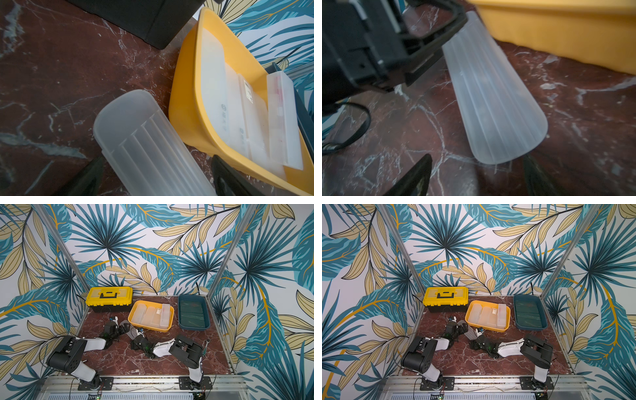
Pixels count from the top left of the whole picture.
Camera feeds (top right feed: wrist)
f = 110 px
Input: How much farther forward along the gripper's pointing direction is the frosted white pencil case @ (488,95) than the fingertips, in cm?
Output: 6.2 cm
Input: By how much, and which way, is the frosted white pencil case @ (488,95) off to the side of the gripper, in cm?
Output: right by 1.4 cm
Input: Wrist camera view: which way, up or down, to aim the gripper at the frosted white pencil case @ (488,95)?
Output: up
